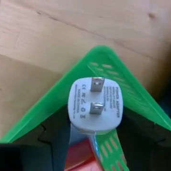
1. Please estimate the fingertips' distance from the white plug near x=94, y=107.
2.9 cm.
